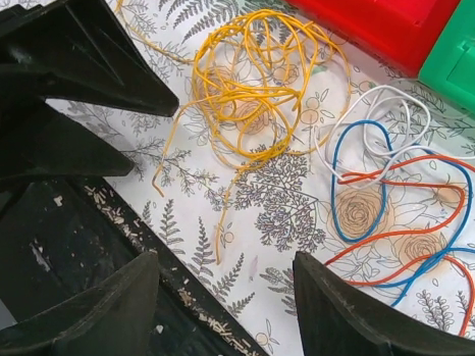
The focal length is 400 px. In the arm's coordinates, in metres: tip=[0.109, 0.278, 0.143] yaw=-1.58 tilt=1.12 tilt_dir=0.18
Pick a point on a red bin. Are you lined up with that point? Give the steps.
Red bin: pixel (389, 7)
Spot straight below the gripper: (298, 278)
Gap right in the image ≈ 0.070 m
Gap up in the image ≈ 0.149 m
Image right, in the arm's axes = (cos(yaw), sin(yaw)) = (cos(-1.58), sin(-1.58)) = (-0.009, -1.000)
Image up, in the arm's axes = (-sin(yaw), cos(yaw)) = (1.000, -0.009)
Move = gap right × image right + gap up × image up = 0.070 × (-0.009, -1.000) + 0.149 × (1.000, -0.009) = (0.148, -0.071) m
Goal = tip + move = (0.109, 0.278) + (0.148, -0.071) = (0.257, 0.207) m
Length of the move = √(0.148² + (-0.071)²) = 0.164 m
Lined up (within 0.02 m)? 0.164 ≥ 0.02, so no
